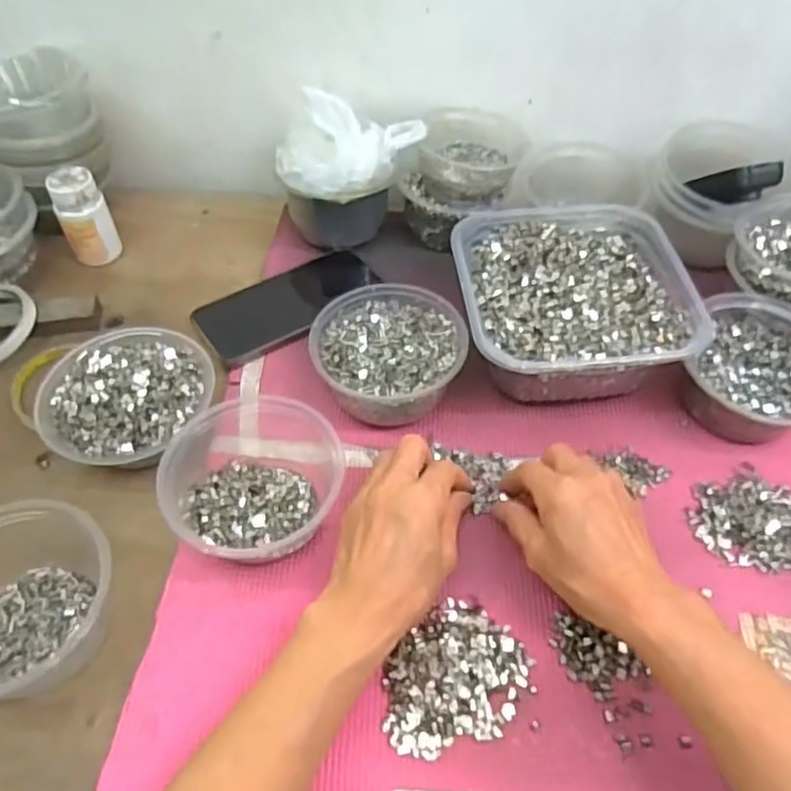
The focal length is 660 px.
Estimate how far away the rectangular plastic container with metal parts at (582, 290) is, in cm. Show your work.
Edge pixels: (465, 312), (708, 314)
True span ≈ 19.4 cm
Span in the image = √((708 − 465)² + (314 − 312)²) = 243 px
Depth = focal length × true span / span in the image = 660 × 19.4 / 243 = 52.7 cm
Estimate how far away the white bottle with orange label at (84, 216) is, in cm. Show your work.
Edge pixels: (62, 166), (105, 265)
True span ≈ 10.0 cm
Span in the image = √((105 − 62)² + (265 − 166)²) = 108 px
Depth = focal length × true span / span in the image = 660 × 10.0 / 108 = 61.1 cm
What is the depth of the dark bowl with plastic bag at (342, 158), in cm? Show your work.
Edge pixels: (371, 121), (316, 246)
True span ≈ 12.5 cm
Span in the image = √((371 − 316)² + (246 − 121)²) = 137 px
Depth = focal length × true span / span in the image = 660 × 12.5 / 137 = 60.2 cm
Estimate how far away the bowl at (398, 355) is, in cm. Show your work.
Edge pixels: (308, 349), (469, 349)
True span ≈ 12.4 cm
Span in the image = 469 − 308 = 161 px
Depth = focal length × true span / span in the image = 660 × 12.4 / 161 = 50.8 cm
